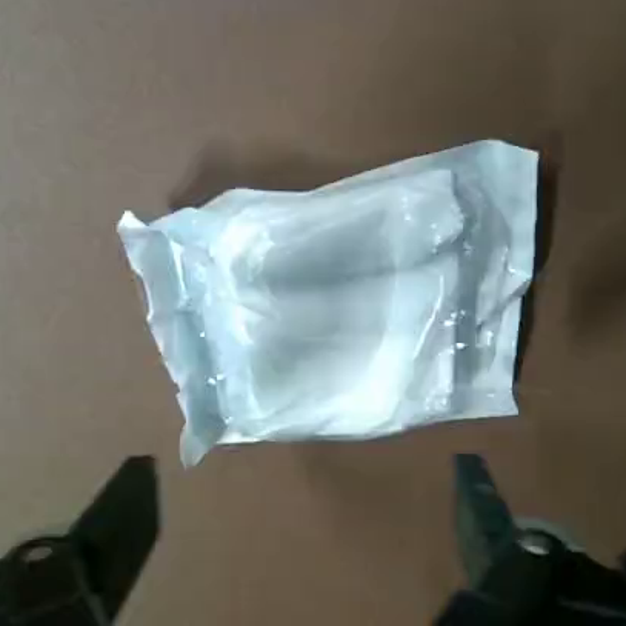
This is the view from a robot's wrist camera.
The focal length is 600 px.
Edge to edge, the crinkled whitish packet spans 11.1 centimeters.
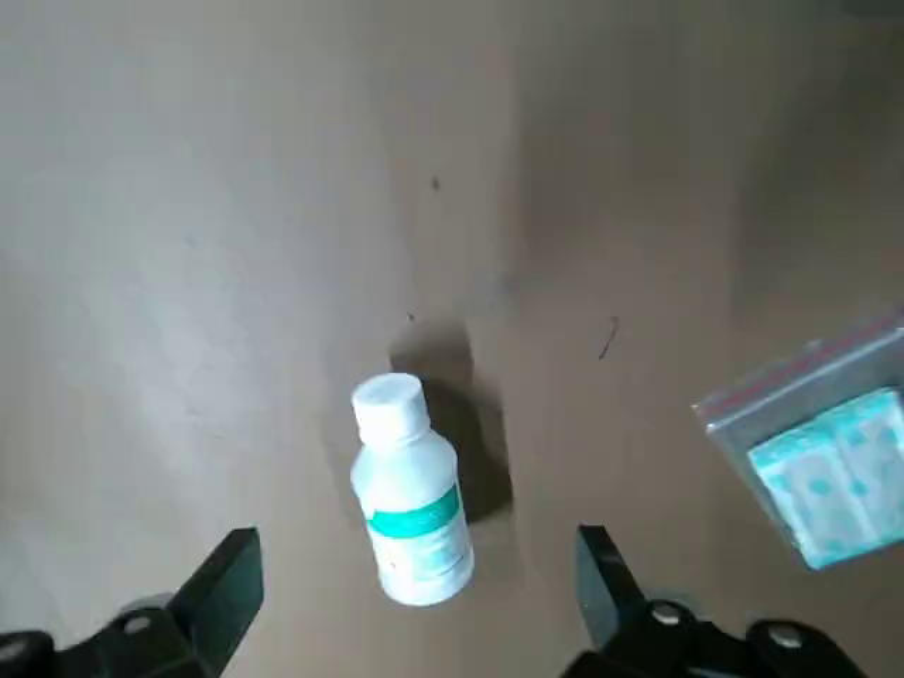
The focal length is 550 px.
Edge to edge, the disinfectant spans 4.3 centimeters.
